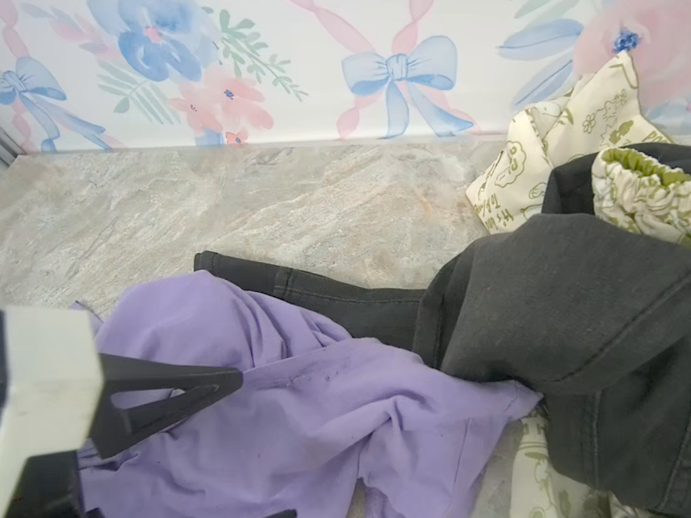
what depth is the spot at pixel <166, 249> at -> Approx. 57.2 cm.
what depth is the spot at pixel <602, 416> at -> Approx. 19.5 cm.
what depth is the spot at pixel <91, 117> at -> Approx. 73.6 cm.
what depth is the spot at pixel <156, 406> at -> Approx. 24.2 cm.
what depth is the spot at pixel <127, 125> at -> Approx. 72.7 cm.
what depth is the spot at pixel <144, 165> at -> Approx. 69.0 cm.
